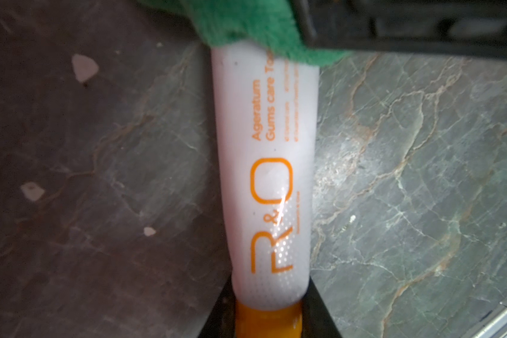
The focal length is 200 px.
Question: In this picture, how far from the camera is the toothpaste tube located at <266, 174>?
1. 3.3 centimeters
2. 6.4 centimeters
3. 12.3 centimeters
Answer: 2.

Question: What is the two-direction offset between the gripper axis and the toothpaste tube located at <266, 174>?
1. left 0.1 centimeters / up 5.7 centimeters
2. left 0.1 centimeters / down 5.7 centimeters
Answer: 1.

